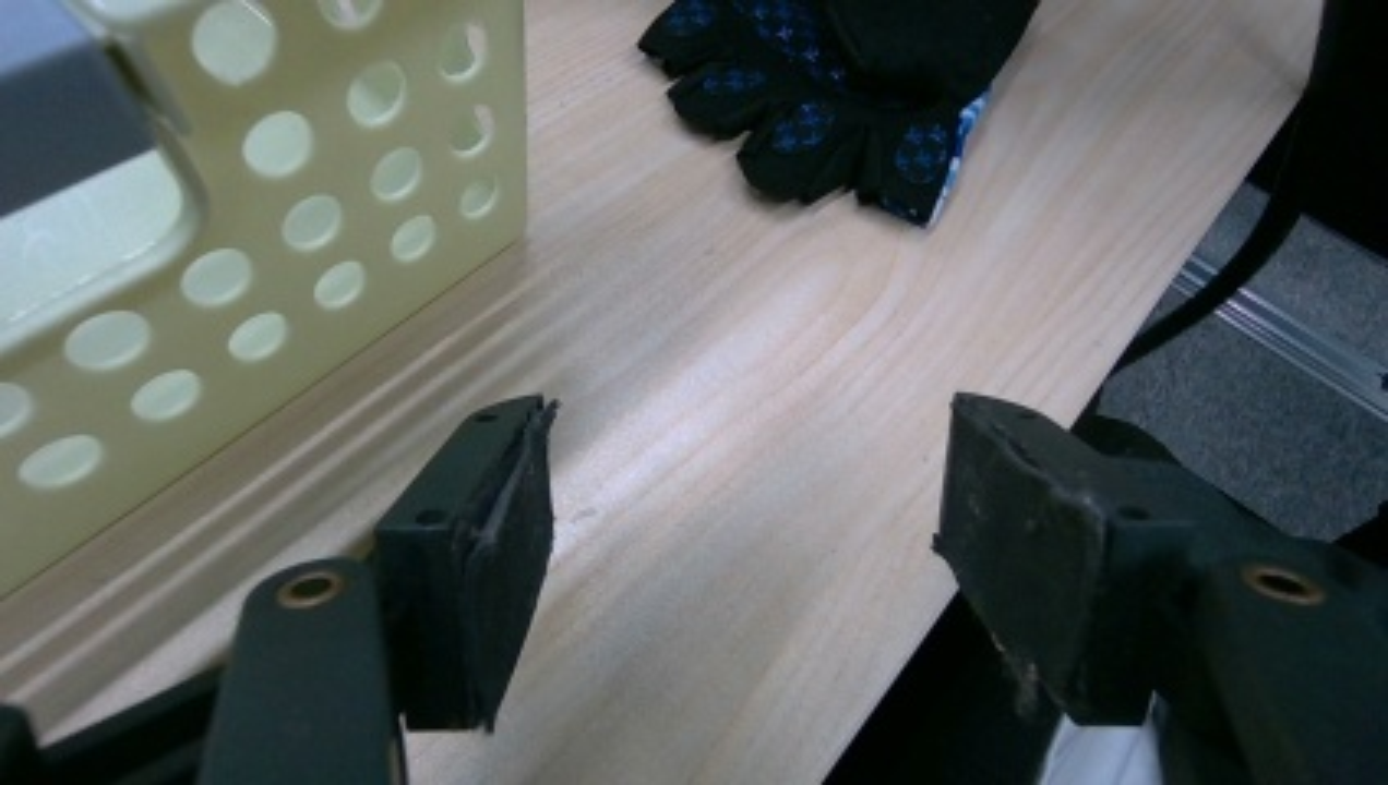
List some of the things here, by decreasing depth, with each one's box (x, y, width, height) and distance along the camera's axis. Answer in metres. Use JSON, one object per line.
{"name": "black glove", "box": [638, 0, 393, 226], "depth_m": 0.181}
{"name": "yellow plastic basket", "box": [0, 0, 527, 595], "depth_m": 0.099}

